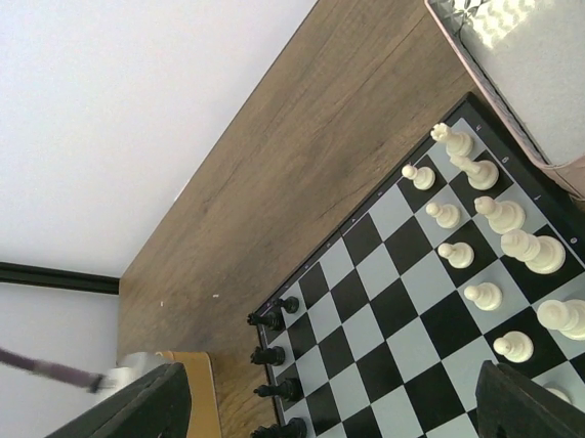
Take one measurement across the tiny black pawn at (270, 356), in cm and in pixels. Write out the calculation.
True size ≈ 3.0 cm
Opposite edges: (251, 356), (285, 356)
Size in the image = 285 - 251 = 34 px
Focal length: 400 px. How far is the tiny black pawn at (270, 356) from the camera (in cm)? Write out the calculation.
Distance = focal length · true size / size in the image = 400 · 3.0 / 34 = 35.3 cm
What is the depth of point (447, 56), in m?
0.307
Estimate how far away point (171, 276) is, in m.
0.635
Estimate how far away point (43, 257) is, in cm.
77.7
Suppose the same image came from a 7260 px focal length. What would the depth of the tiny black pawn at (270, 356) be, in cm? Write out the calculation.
Distance = focal length · true size / size in the image = 7260 · 3.0 / 34 = 640.6 cm
